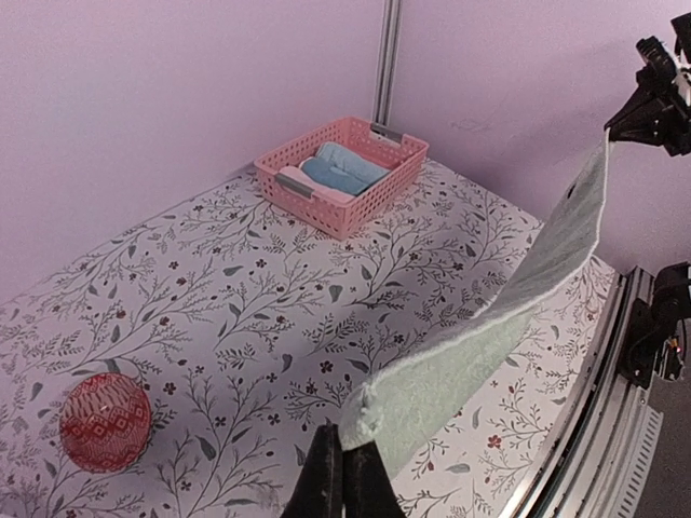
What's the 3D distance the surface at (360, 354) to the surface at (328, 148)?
roughly 0.410 m
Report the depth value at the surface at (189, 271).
The depth is 0.535 m.
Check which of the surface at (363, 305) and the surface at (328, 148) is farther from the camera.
It would be the surface at (328, 148).
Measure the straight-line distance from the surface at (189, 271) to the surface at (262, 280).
Estimated: 0.119 m.
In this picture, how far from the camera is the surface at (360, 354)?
Roughly 0.457 m.
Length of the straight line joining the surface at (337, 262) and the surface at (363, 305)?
0.090 m
